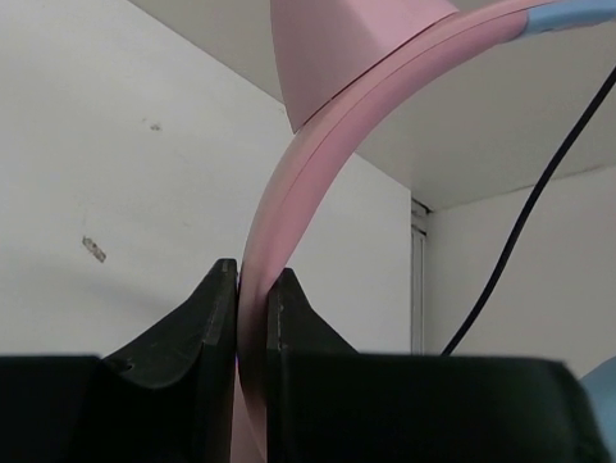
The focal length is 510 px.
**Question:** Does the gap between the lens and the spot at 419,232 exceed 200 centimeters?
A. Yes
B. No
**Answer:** B

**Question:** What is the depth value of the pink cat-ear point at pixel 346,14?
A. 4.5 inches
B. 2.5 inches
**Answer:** A

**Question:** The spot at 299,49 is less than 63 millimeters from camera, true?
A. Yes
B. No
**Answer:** B

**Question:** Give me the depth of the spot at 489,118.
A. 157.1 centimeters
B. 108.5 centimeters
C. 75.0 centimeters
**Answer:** C

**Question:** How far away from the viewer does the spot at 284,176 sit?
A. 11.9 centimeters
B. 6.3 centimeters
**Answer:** A

